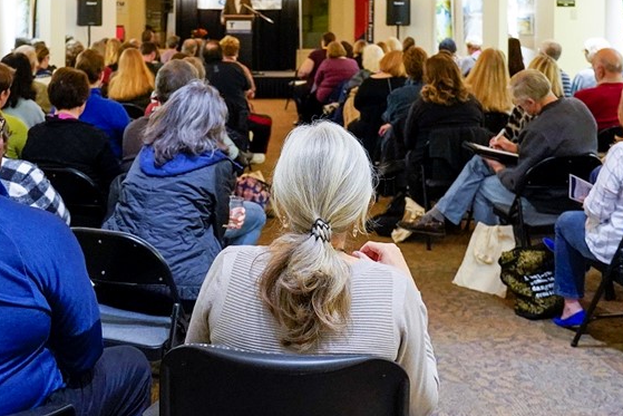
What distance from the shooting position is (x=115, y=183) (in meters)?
4.79

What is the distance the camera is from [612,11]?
10.7 metres

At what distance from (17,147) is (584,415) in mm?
3147

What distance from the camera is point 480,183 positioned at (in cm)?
691

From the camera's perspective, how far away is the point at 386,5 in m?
19.8

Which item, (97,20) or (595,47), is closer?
(595,47)

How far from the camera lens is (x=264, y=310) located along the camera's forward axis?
234 centimetres

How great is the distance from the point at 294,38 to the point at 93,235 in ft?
67.6

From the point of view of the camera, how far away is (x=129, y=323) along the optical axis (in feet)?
12.6

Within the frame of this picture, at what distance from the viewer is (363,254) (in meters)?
2.56

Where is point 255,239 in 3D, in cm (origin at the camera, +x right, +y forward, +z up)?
(-24, 483, -13)

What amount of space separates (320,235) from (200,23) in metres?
21.9

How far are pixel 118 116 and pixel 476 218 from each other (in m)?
2.21

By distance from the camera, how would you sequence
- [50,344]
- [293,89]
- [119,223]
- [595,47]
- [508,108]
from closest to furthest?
[50,344]
[119,223]
[508,108]
[595,47]
[293,89]

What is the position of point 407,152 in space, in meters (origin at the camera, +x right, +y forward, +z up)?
(0.67, 7.83, 0.39)

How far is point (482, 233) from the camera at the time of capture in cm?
633

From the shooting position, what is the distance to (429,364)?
243 centimetres

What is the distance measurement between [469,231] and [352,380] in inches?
239

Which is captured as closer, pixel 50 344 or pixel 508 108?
pixel 50 344

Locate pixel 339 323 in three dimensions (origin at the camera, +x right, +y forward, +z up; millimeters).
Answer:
(55, 2256, -233)

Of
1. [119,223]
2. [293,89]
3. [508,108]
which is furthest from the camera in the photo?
[293,89]

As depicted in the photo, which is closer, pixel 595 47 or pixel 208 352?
pixel 208 352

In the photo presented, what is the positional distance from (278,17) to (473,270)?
18165 mm
